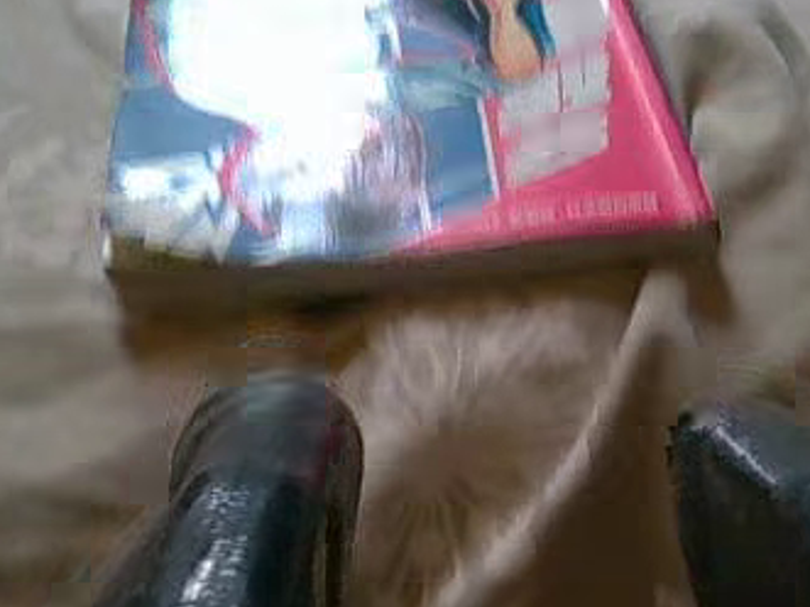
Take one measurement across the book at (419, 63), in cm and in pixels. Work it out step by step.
Physical size ≈ 13.1 cm
Edge pixels: (126, 63), (659, 63)
Size in pixels = 659 - 126 = 533 px
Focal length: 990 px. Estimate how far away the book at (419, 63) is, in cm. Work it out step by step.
Distance = focal length × physical size / size in pixels = 990 × 13.1 / 533 = 24.3 cm
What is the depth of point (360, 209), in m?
0.213
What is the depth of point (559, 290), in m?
0.211
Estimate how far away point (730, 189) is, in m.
0.228
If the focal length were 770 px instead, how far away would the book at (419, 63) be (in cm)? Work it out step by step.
Distance = focal length × physical size / size in pixels = 770 × 13.1 / 533 = 18.9 cm
